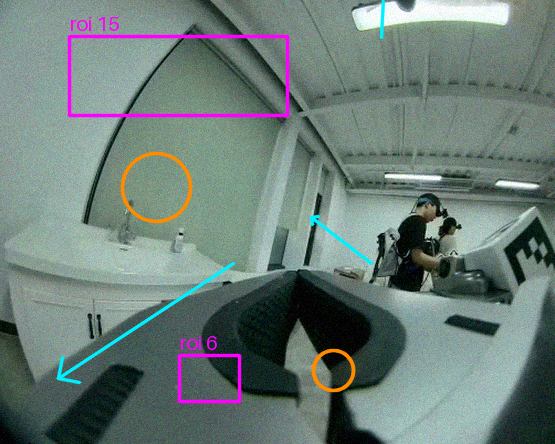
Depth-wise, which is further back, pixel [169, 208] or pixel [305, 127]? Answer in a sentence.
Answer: Pixel [305, 127] is further away.
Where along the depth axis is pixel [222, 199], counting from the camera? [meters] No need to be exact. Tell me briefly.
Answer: Around 1.5 m.
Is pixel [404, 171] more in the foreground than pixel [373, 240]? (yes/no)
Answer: yes
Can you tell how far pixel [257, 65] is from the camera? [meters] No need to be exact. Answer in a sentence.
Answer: I'd estimate 1.2 m.
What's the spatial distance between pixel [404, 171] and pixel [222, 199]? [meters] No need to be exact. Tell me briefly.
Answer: Straight line: 3.3 m.
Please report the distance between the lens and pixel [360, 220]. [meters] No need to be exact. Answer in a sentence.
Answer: It's roughly 3.9 m from the lens.
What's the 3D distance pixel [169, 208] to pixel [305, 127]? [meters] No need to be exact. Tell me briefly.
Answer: Around 2.0 m.
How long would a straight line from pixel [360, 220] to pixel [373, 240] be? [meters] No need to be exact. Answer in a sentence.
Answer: I'd say 0.6 m.
